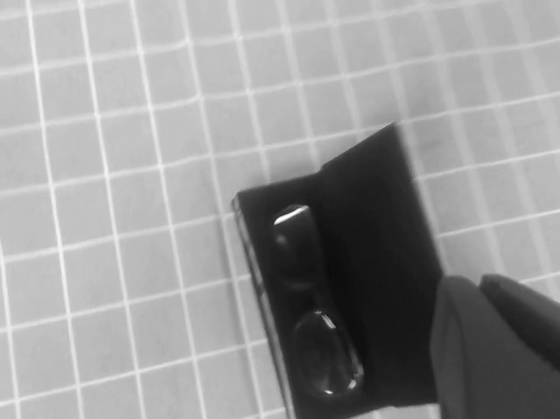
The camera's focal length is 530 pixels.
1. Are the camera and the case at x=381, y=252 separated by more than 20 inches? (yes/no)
no
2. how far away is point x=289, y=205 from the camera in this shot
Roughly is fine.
It's about 15 inches away.
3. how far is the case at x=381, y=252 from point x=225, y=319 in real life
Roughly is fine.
Around 5 inches.
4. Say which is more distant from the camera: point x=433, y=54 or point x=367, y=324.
Point x=433, y=54 is further away.
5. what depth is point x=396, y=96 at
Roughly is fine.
Its depth is about 18 inches.
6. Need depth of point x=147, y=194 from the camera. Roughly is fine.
16 inches.
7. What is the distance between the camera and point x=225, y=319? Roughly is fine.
That's 15 inches.
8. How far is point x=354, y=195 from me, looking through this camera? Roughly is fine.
The camera is 14 inches from point x=354, y=195.
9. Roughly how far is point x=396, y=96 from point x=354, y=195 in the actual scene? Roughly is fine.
I'd say 5 inches.
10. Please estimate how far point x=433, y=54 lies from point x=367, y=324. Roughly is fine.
It's about 10 inches.
